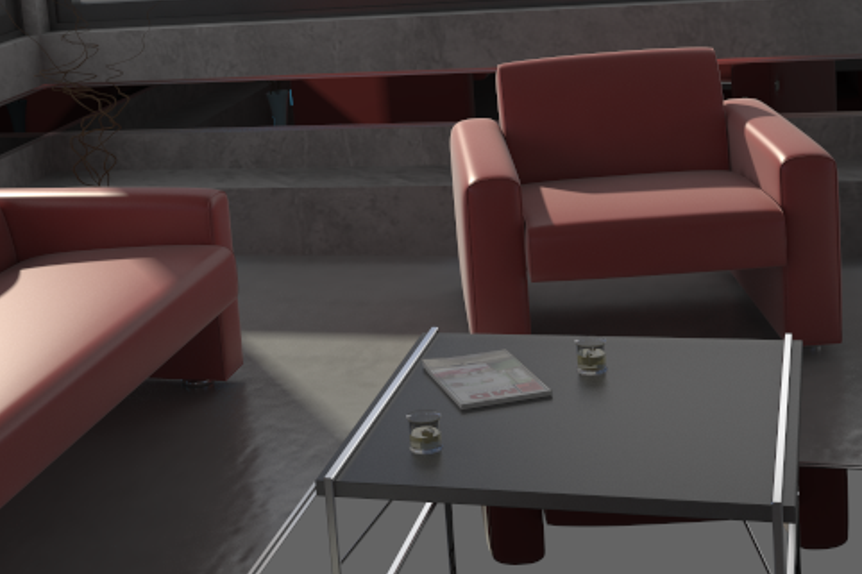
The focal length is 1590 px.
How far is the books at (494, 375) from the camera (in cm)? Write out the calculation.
Edges: (423, 361), (550, 395)
True span ≈ 32.8 cm
Apparent span = √((550 − 423)² + (395 − 361)²) = 131 px
Distance from the camera = focal length × true span / apparent span = 1590 × 32.8 / 131 = 398.1 cm
